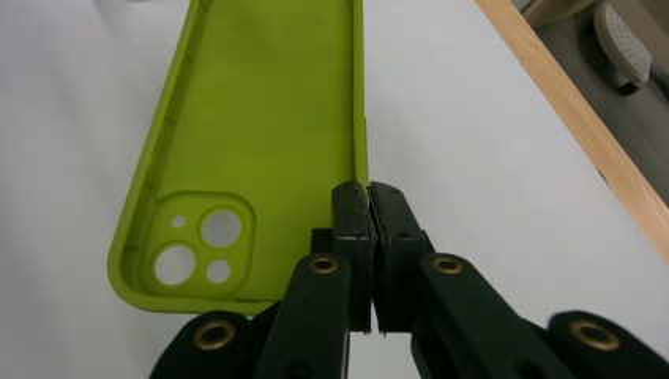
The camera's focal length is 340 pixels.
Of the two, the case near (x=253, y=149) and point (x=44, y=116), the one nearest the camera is the case near (x=253, y=149).
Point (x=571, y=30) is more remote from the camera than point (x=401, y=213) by 152.9 cm.
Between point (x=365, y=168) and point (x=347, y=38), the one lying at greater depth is point (x=347, y=38).
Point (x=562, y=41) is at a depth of 156.3 cm.
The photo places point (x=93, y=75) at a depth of 22.8 cm.
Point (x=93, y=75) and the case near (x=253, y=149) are 19.1 cm apart.
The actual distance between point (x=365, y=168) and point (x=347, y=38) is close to 7.4 cm.
